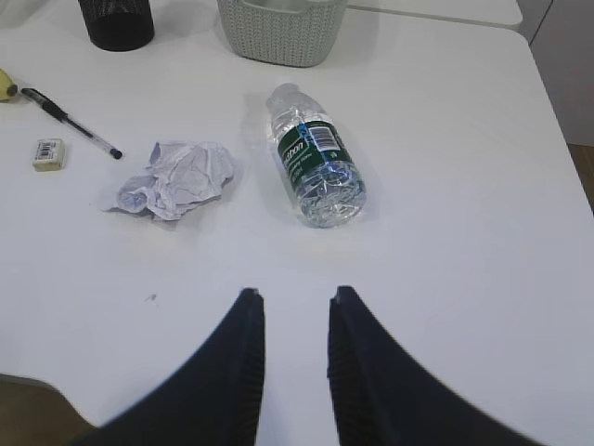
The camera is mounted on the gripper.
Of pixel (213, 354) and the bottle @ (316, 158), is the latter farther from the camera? Yes.
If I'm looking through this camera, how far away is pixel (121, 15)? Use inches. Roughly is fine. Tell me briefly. Its depth is about 21 inches.
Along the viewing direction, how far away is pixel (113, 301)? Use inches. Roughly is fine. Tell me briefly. It's about 14 inches away.
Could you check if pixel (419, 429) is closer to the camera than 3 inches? Yes.
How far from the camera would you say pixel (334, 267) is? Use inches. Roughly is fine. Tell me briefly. I'd estimate 16 inches.
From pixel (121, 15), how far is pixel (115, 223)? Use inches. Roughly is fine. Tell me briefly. Around 11 inches.
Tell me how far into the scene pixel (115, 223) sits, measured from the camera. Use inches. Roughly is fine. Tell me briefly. Its depth is about 16 inches.
